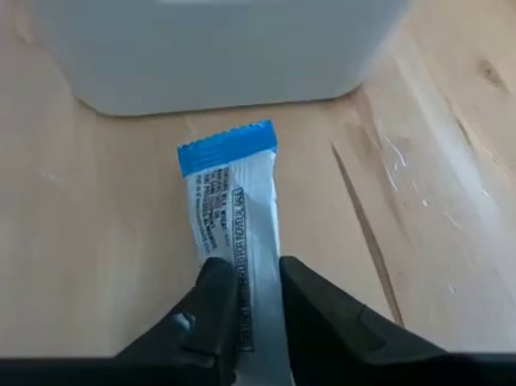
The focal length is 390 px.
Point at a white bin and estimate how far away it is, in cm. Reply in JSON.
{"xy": [156, 55], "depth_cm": 12.3}
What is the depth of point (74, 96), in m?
0.154
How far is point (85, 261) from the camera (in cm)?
12.2
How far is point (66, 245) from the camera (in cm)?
12.4
